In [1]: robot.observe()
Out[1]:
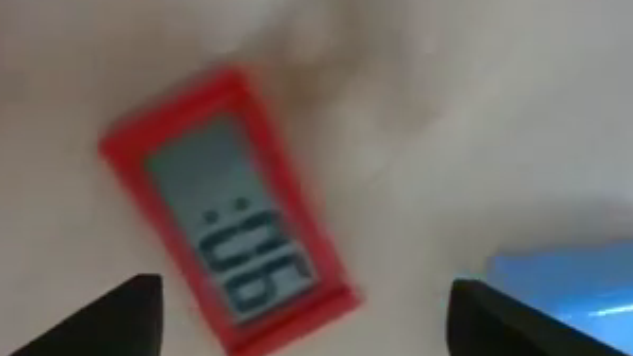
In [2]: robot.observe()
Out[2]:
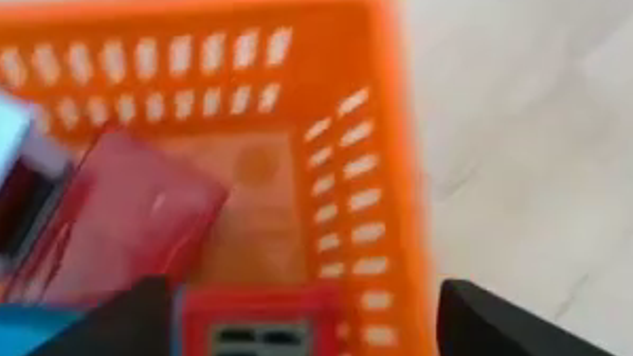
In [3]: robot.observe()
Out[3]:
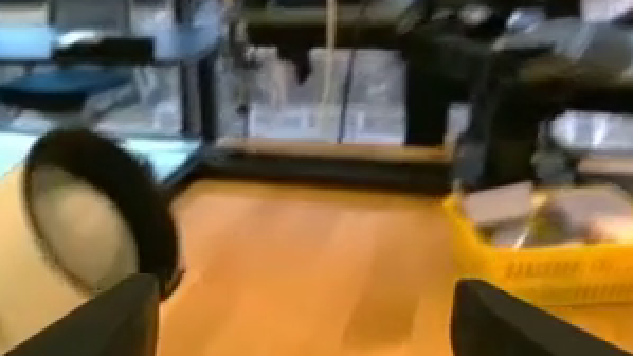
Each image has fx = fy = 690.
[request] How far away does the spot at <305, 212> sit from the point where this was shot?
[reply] About 73.9 centimetres
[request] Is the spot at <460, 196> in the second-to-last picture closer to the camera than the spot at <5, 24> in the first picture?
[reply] No
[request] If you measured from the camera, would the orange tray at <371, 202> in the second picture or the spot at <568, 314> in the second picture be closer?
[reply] The orange tray at <371, 202> in the second picture
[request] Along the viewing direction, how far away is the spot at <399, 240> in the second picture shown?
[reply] About 13.7 centimetres
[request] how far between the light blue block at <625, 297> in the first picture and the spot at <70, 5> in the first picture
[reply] About 14.5 centimetres
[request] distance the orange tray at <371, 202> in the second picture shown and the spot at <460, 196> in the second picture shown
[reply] About 5.2 centimetres
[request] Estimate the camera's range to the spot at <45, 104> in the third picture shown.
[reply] About 278.4 centimetres
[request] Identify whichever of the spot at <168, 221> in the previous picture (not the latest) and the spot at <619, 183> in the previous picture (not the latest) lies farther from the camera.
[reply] The spot at <619, 183> in the previous picture (not the latest)
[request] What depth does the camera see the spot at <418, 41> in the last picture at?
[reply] About 91.3 centimetres
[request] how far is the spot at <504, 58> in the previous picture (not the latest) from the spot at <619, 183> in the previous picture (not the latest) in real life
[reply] About 4.7 centimetres
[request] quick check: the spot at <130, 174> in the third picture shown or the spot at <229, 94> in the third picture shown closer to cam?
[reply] The spot at <130, 174> in the third picture shown
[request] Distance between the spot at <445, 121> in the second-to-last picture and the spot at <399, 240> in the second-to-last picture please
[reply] About 6.6 centimetres
